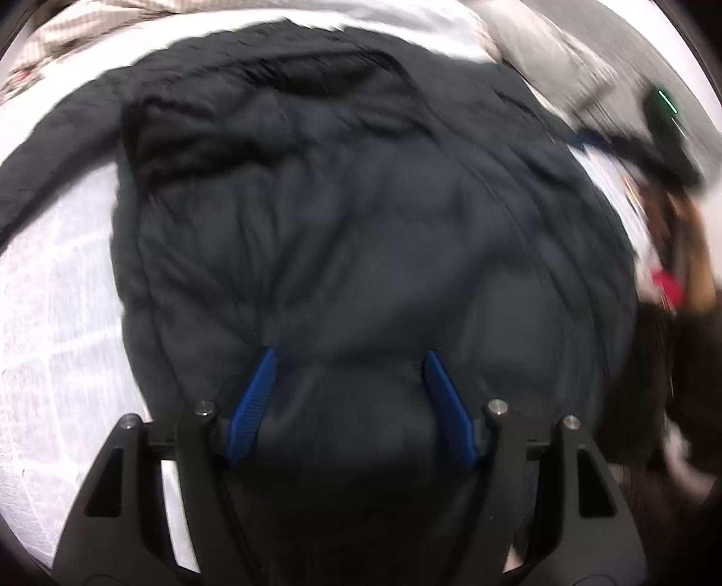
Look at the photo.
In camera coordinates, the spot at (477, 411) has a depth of 7 cm.
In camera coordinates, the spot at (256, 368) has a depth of 9 cm.
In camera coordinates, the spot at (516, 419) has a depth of 6 cm.
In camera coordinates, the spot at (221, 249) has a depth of 12 cm.
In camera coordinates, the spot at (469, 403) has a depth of 8 cm.
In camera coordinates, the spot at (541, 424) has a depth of 7 cm.
